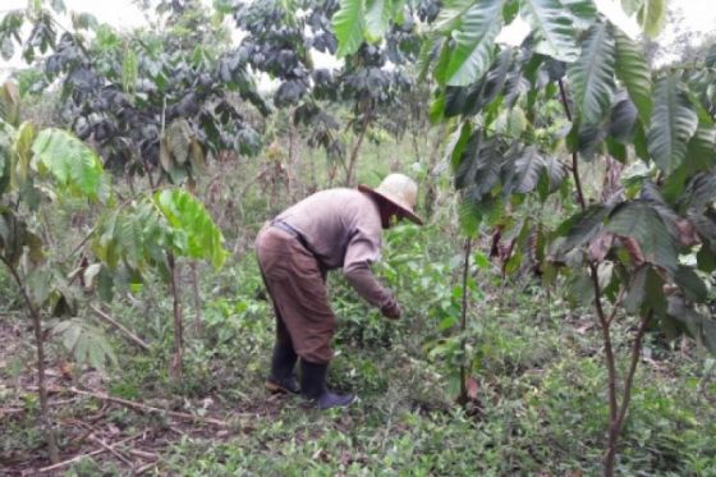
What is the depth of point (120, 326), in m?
4.262
